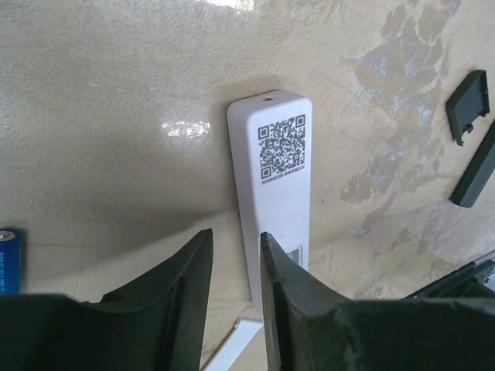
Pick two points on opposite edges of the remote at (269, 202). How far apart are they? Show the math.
True size ≈ 3.8 cm
Opposite edges: (239, 206), (309, 198)
Apparent size = √((309 − 239)² + (206 − 198)²) = 70 px
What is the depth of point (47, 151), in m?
0.107
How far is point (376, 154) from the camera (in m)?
0.214
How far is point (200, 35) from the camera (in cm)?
11.7
